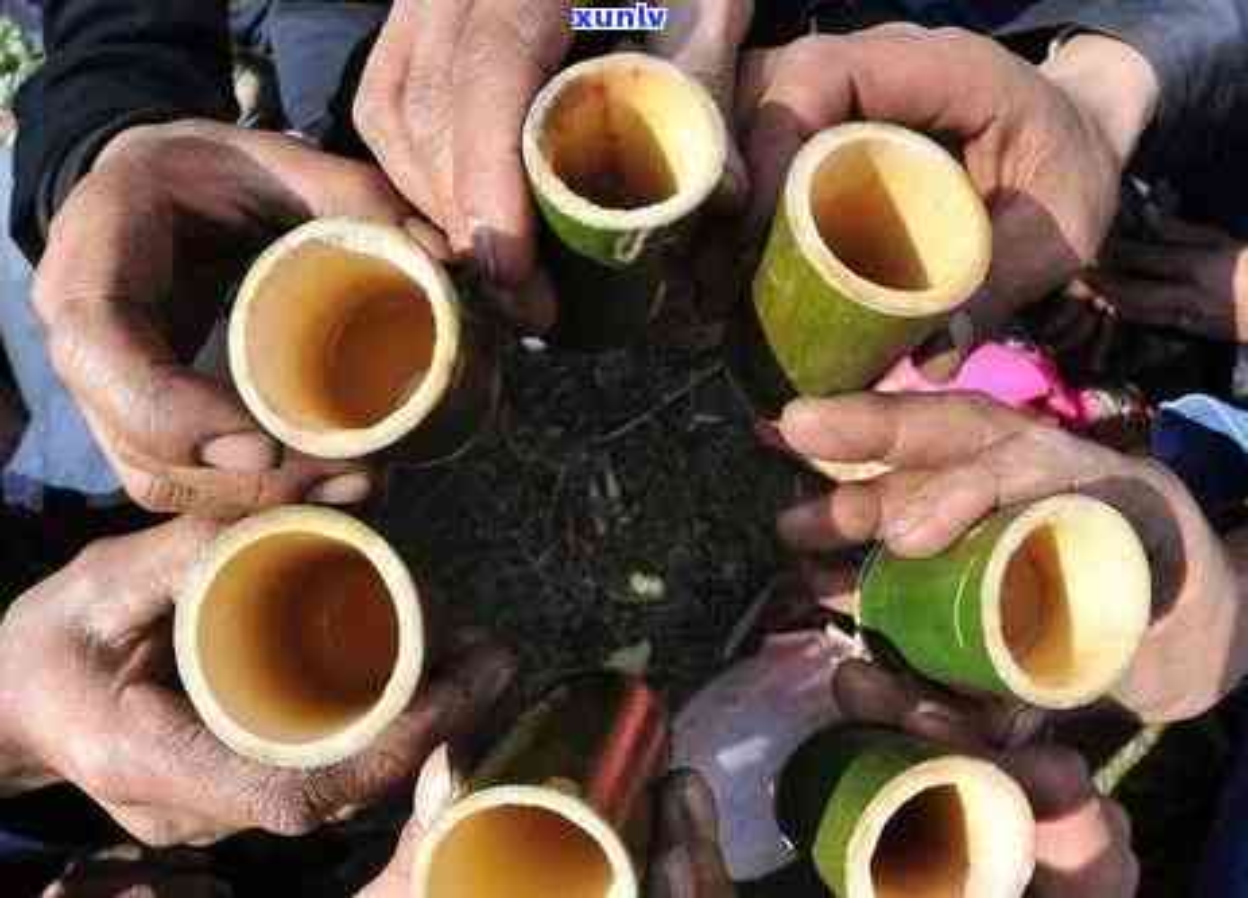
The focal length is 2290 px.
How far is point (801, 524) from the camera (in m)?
0.706
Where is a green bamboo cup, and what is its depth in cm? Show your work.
Position in the image: (618, 187)
Edge pixels: (594, 349), (640, 55)
Apparent size = sqrt((640 - 594)^2 + (349 - 55)^2) = 298 px
Physical size ≈ 8.1 cm
Depth = focal length * physical size / apparent size = 2290 * 8.1 / 298 = 62.2 cm
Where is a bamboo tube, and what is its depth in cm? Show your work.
Position in the image: (858, 268)
Edge pixels: (774, 413), (928, 141)
Apparent size = sqrt((928 - 774)^2 + (413 - 141)^2) = 313 px
Physical size ≈ 8.5 cm
Depth = focal length * physical size / apparent size = 2290 * 8.5 / 313 = 62.2 cm
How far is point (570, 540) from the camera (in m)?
0.750
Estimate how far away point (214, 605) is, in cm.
59.2
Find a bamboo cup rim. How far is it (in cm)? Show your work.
Position in the image: (397, 602)
Edge pixels: (289, 767), (311, 505)
Apparent size = sqrt((311 - 289)^2 + (767 - 505)^2) = 263 px
Physical size ≈ 6.7 cm
Depth = focal length * physical size / apparent size = 2290 * 6.7 / 263 = 58.3 cm
